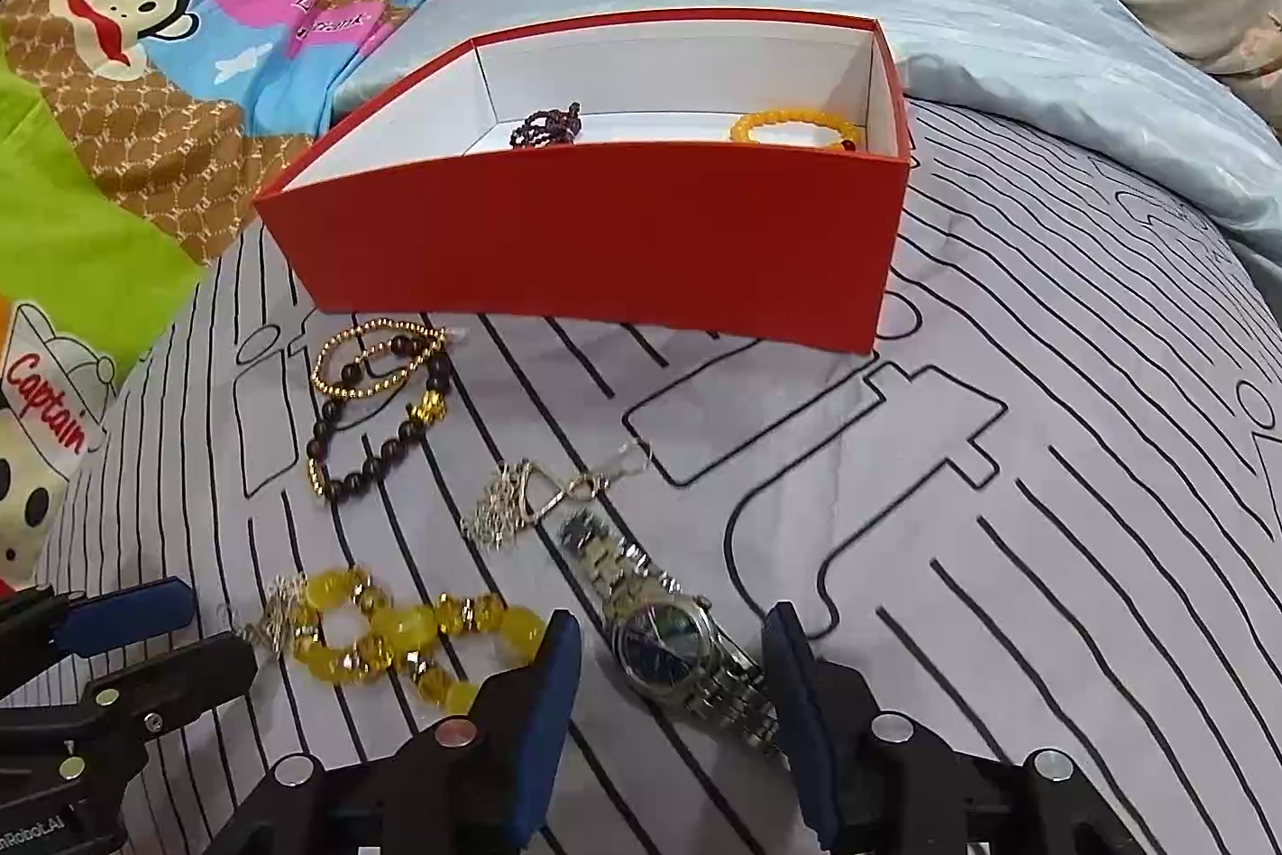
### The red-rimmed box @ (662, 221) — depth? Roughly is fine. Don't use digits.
one hundred thirty-four millimetres

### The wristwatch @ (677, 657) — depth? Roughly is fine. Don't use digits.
one hundred sixteen millimetres

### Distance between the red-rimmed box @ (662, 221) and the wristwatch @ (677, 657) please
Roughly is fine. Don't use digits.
one hundred seven millimetres

